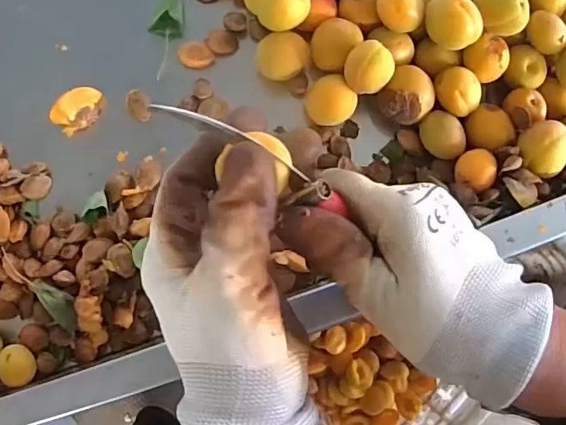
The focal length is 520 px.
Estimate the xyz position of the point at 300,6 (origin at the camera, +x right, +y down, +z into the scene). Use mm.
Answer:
(14, -147, 353)

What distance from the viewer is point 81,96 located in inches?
14.78

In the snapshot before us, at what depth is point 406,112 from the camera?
1.193 feet

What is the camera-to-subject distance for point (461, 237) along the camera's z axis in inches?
9.01

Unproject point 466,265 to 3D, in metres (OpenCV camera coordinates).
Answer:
(0.082, 0.022, 0.223)

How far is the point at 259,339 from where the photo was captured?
0.205 metres

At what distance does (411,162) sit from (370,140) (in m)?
0.035

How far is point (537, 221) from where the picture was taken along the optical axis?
0.332 m

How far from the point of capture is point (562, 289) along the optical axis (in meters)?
0.547

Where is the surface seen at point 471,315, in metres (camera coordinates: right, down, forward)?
(0.083, 0.043, 0.216)

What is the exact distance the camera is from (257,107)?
1.294 feet

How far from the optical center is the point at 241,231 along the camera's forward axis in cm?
21.1

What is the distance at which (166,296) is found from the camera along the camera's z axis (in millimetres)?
224

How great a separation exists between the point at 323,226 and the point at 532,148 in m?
0.205
